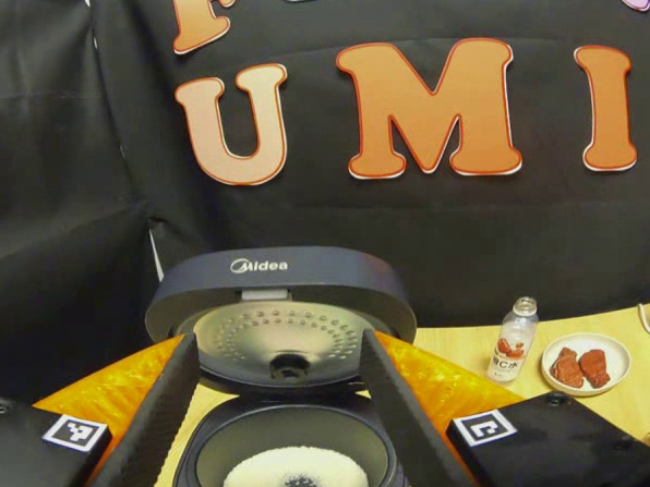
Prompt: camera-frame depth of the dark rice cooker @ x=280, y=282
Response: 20.0 centimeters

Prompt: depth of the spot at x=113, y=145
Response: 88.2 centimeters

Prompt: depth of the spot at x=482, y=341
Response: 65.9 centimeters

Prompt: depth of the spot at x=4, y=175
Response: 52.1 centimeters

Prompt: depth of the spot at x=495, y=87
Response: 54.7 centimeters

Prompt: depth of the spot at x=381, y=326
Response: 24.8 centimeters

